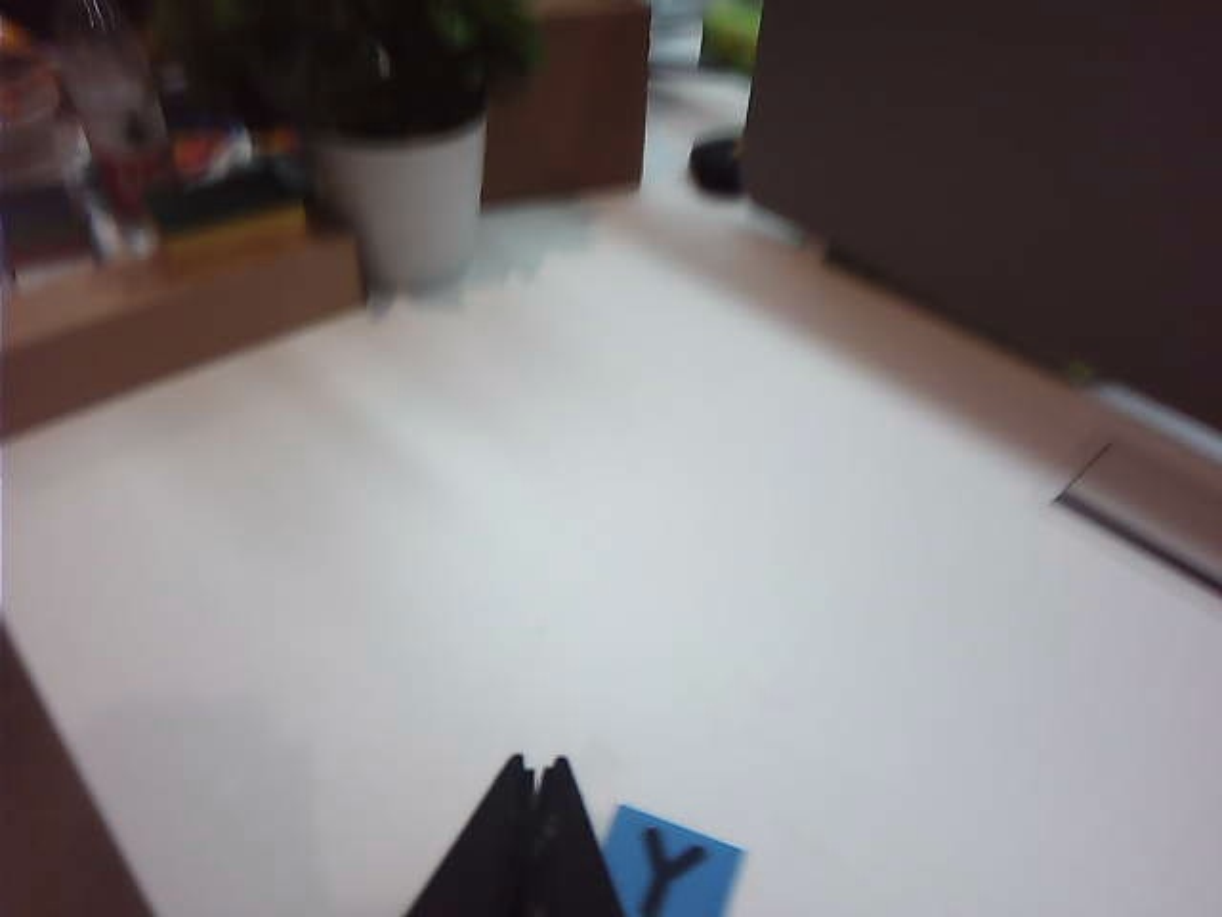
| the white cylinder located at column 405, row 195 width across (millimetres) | 113 |
